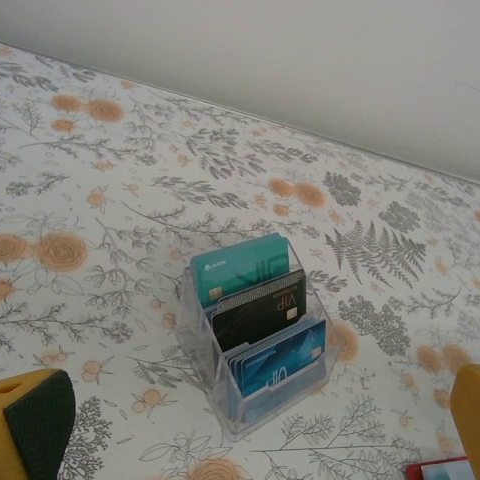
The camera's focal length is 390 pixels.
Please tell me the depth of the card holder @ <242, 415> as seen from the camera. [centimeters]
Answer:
27.5 centimeters
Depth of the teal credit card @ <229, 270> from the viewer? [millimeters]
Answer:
302 millimeters
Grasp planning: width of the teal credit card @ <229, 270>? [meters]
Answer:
0.035 meters
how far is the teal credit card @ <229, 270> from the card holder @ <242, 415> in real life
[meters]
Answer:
0.104 meters
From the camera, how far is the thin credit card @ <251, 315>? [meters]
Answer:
0.295 meters
